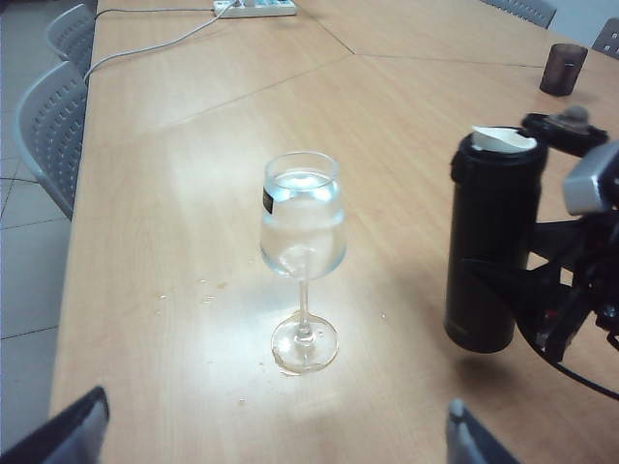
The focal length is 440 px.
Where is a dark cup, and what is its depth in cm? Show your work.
Position in the image: (566, 58)
Opposite edges: (547, 64), (578, 74)
Apparent size = √((578 − 547)² + (74 − 64)²) = 33 px
Real size ≈ 6.9 cm
Depth = focal length × real size ÷ apparent size = 440 × 6.9 ÷ 33 = 92.0 cm
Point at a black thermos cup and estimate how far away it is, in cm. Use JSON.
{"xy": [497, 190], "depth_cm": 33.0}
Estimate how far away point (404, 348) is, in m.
0.475
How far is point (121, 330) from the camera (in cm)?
49.2
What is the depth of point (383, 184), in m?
0.725
